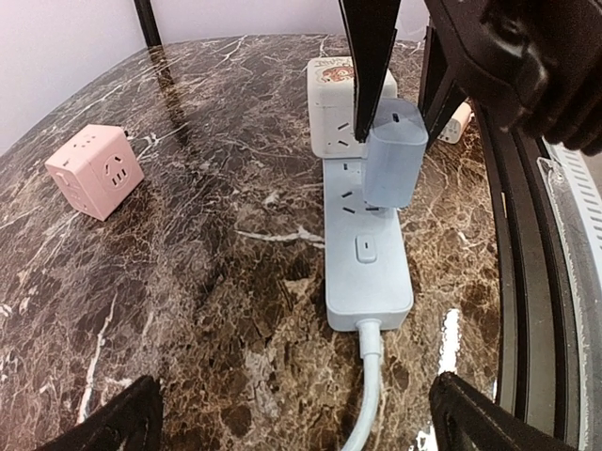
In a photo editor, should I drag the power strip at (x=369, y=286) right or left to bring it horizontally closer to the pink cube socket?
=> left
After a quarter turn to the left, which edge would the pink cube socket be closer to, the top or bottom?
=> bottom
